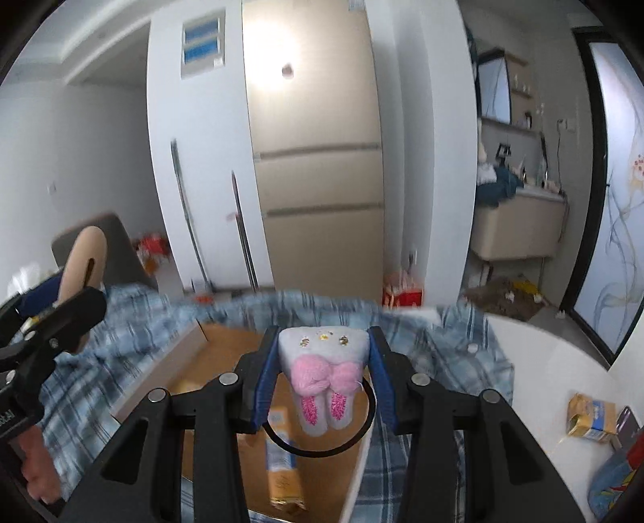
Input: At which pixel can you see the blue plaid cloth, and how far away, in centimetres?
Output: (455, 342), 24.7 cm
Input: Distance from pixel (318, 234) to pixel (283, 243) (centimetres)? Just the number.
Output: 16.0
